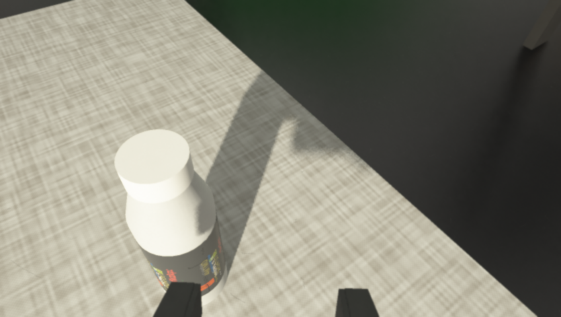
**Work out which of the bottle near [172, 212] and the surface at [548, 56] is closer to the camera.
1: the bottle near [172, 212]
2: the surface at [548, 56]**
1

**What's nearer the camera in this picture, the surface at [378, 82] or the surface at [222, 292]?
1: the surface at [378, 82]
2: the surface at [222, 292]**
2

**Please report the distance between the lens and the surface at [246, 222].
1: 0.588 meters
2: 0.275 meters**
2

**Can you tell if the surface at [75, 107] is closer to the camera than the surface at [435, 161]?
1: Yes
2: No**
1

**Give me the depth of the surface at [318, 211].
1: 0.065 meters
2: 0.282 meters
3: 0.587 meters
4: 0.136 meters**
2

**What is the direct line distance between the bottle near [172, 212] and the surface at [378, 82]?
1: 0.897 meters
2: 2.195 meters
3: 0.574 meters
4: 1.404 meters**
4

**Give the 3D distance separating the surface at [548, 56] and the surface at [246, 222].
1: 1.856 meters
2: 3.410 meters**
1

